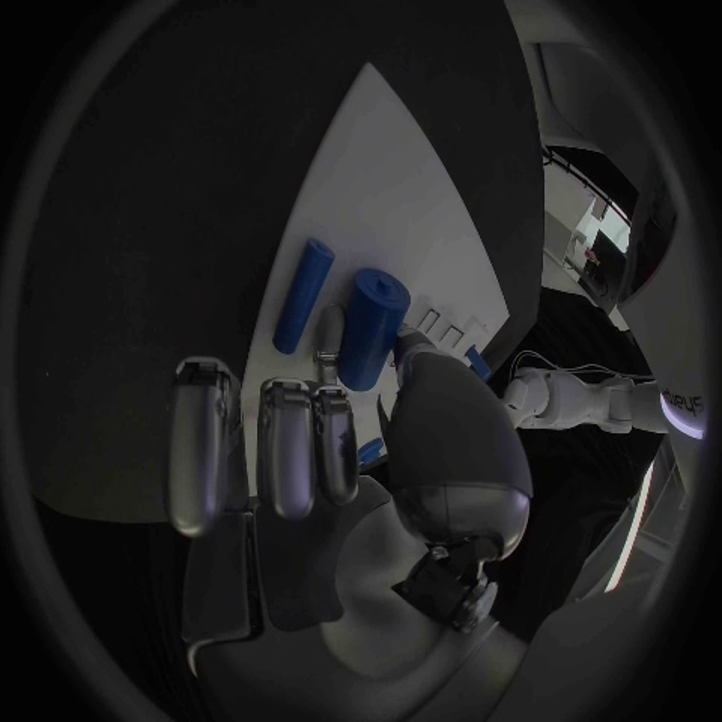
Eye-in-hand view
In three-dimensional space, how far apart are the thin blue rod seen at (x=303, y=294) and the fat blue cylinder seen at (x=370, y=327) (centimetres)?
About 3.6 cm
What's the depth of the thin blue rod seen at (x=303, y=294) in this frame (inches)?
About 3.5 in
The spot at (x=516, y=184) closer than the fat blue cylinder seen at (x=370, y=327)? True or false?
False
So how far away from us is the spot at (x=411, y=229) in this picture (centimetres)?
About 11.1 cm
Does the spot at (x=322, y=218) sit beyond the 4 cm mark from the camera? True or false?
True
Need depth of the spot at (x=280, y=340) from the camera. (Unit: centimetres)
About 10.1 cm
